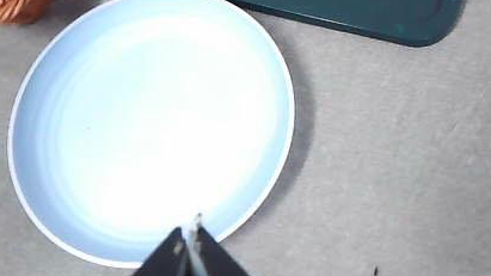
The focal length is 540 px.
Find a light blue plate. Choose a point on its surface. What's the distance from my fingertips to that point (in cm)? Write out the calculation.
Where the fingertips would meet: at (193, 266), depth ≈ 12.3 cm
Light blue plate: at (151, 123), depth ≈ 38.1 cm
Ahead = object depth - fingertip depth = 38.1 - 12.3 = 25.8 cm
Right of the fingertips ≈ -2.8 cm
Down from the fingertips ≈ -3.9 cm
Distance = √(ahead² + right² + down²) = √(25.8² + (-2.8)² + (-3.9)²) = 26.2 cm
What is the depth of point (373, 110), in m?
0.346
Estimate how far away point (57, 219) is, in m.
0.368
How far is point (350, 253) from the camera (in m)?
0.321
